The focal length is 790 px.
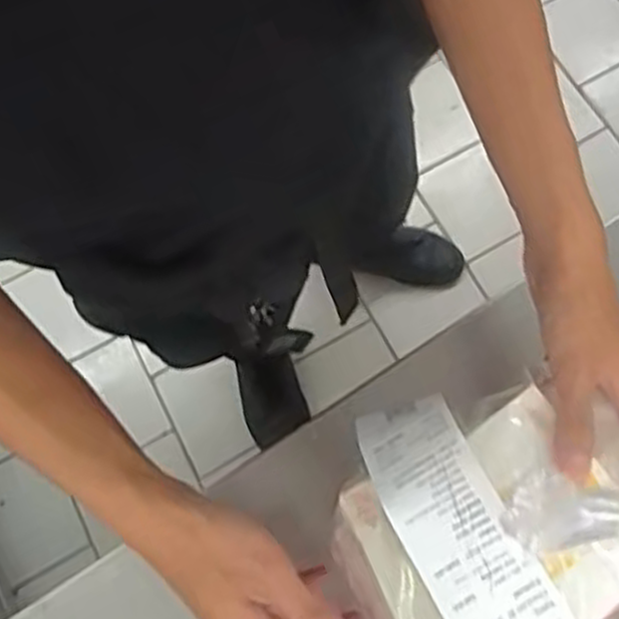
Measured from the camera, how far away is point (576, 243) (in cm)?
44.5

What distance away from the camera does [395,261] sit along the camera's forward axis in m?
1.426

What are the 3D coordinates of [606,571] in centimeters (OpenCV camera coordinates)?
(14.8, 12.8, 41.0)

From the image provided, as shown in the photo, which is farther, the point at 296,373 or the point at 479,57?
the point at 296,373

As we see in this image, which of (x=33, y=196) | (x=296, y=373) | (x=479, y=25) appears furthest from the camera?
(x=296, y=373)

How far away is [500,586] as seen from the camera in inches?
16.37

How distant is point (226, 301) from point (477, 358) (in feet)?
1.035

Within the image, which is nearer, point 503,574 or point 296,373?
point 503,574

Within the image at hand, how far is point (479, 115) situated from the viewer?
469mm

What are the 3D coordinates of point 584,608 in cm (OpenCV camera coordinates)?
(13.8, 14.8, 41.6)

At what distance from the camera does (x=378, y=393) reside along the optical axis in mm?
734

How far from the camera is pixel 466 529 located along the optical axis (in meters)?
0.423

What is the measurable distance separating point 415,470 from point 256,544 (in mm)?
97

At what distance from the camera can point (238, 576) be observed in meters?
0.450

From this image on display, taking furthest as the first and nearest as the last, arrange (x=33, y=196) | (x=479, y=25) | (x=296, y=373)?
(x=296, y=373) > (x=479, y=25) > (x=33, y=196)

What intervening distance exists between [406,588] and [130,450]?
0.171 meters

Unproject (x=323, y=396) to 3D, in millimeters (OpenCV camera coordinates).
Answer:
(25, 142, 1364)

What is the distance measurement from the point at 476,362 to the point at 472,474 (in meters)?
0.312

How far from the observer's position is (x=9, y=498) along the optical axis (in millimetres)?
1362

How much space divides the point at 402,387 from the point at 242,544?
0.316 metres

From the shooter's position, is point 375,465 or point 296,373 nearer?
point 375,465

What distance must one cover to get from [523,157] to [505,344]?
0.977 feet

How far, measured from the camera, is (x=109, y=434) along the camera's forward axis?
0.456 m
